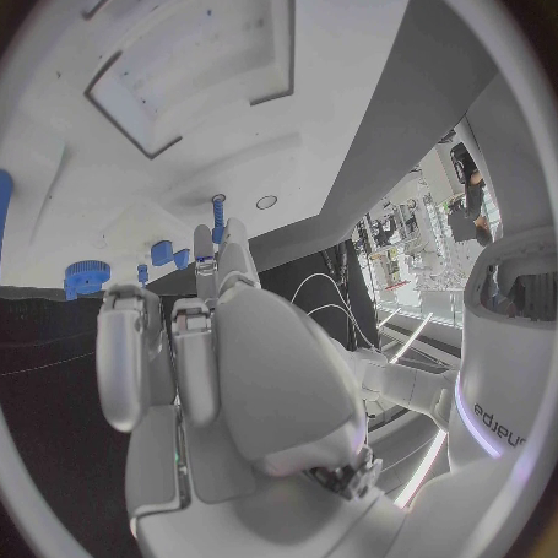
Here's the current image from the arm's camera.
1. What's the length of the vector from the surface at x=393, y=212 to the surface at x=267, y=256? Answer in m. No need to be exact.
Approximately 3.68 meters
2. the surface at x=407, y=326 vs the surface at x=288, y=282, which is further away
The surface at x=407, y=326
3. If I drew a straight line from the surface at x=248, y=104 to the surface at x=185, y=142, how long would it be? Answer in m. No need to be exact.
Approximately 0.04 meters
4. Which one is closer up, the surface at x=248, y=104 or the surface at x=247, y=126?
The surface at x=248, y=104
5. Ranking the surface at x=393, y=212 and the surface at x=267, y=256 by distance from the camera, which comes out farther?
The surface at x=393, y=212
